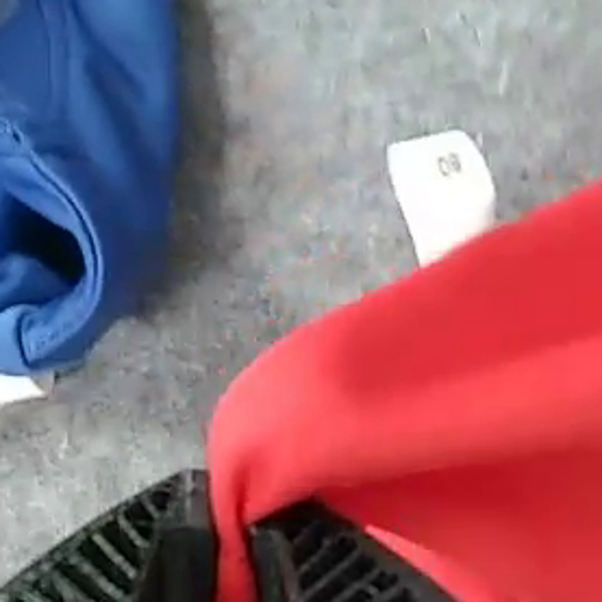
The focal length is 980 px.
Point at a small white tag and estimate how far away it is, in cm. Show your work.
Position in the image: (437, 172)
Edges: (399, 207), (490, 175)
Apparent size = sqrt((490 - 399)^2 + (207 - 175)^2) = 96 px
Actual size ≈ 2.0 cm
Distance = focal length * actual size / apparent size = 980 * 2.0 / 96 = 20.4 cm
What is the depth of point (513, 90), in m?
0.211
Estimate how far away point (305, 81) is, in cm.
22.1
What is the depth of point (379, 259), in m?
0.214
